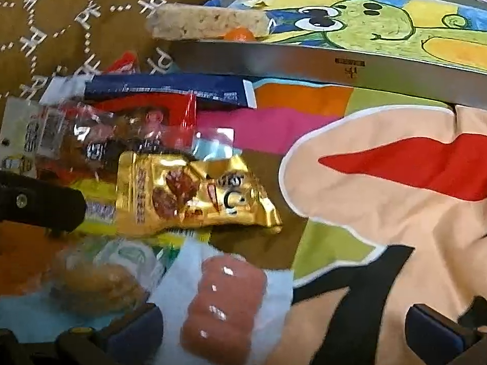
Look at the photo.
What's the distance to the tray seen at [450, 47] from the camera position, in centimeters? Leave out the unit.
35.4
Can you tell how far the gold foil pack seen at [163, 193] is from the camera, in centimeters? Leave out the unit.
23.8
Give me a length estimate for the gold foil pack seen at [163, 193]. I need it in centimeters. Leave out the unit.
10.0
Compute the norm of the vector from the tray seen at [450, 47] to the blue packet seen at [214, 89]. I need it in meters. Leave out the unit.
0.258
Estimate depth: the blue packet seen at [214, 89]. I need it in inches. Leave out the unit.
11.5
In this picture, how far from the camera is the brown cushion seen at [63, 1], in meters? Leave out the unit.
0.333
